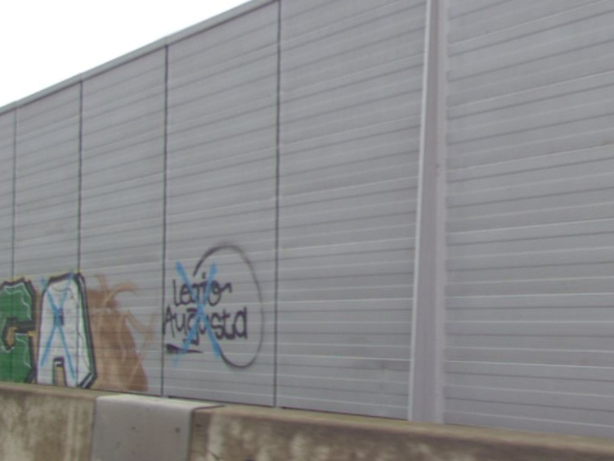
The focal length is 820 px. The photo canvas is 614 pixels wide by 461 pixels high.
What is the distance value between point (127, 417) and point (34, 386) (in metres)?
2.30

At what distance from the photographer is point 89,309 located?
1068 cm

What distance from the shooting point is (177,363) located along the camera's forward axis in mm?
9085

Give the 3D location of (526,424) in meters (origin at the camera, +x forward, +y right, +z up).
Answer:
(5.72, 1.60, -1.37)

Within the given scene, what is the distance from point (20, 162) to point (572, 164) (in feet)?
30.1

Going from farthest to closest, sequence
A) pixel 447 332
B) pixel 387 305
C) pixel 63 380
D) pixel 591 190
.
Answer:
pixel 63 380
pixel 387 305
pixel 447 332
pixel 591 190

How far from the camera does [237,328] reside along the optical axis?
8382 mm

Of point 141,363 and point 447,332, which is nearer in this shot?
point 447,332

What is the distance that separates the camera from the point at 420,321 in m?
6.62

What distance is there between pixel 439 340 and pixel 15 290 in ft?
25.7

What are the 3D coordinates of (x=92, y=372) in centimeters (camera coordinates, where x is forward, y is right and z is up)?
(1057, -268, -175)

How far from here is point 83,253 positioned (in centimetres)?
1091

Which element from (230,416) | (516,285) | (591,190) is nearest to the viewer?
(591,190)

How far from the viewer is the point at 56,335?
1127 centimetres

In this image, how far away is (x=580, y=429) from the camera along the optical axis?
17.6ft

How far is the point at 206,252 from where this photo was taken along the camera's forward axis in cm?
893

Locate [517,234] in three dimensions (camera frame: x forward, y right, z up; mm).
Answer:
(5984, 1577, -24)

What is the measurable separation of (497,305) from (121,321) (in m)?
5.52

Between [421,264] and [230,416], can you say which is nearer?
[421,264]

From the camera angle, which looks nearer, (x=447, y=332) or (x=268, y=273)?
(x=447, y=332)

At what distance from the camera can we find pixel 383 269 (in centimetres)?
695

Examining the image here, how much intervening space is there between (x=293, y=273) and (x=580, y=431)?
328 centimetres

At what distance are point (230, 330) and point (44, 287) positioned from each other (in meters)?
4.36
